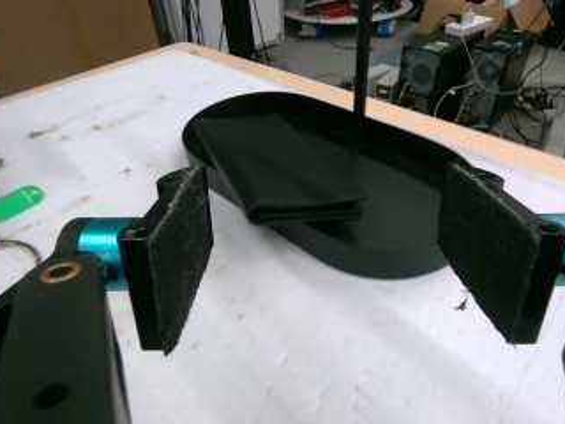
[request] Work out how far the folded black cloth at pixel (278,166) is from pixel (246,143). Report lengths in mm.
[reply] The distance is about 55 mm.
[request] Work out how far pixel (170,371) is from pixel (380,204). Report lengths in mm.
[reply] The distance is about 205 mm.
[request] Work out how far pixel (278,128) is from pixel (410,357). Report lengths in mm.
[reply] The distance is about 252 mm.
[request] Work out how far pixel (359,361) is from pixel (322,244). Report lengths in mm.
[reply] The distance is about 81 mm.
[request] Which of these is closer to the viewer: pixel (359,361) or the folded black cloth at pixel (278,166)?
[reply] The closer one is pixel (359,361).
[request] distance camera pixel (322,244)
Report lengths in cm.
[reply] 26.7 cm from the camera.
